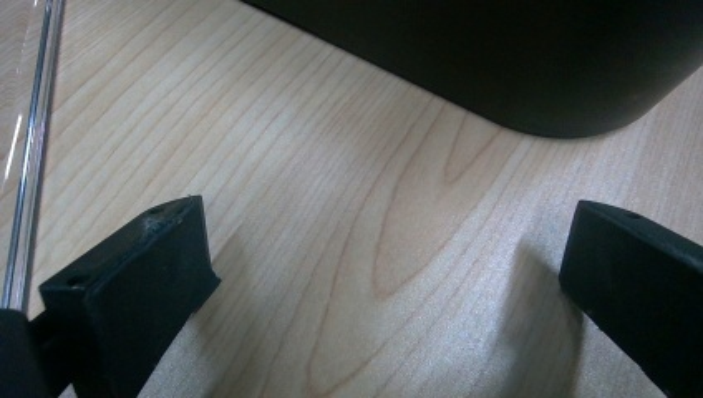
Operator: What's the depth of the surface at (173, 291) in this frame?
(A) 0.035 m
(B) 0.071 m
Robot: (B) 0.071 m
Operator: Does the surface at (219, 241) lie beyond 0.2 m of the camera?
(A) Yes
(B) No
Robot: (B) No
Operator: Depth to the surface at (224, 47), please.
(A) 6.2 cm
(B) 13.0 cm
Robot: (B) 13.0 cm
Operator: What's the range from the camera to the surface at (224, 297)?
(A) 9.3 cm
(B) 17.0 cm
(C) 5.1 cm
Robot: (A) 9.3 cm
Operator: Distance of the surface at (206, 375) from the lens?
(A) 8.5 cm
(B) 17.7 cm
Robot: (A) 8.5 cm
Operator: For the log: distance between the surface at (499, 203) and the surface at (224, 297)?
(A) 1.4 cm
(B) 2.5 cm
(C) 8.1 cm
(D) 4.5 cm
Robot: (C) 8.1 cm
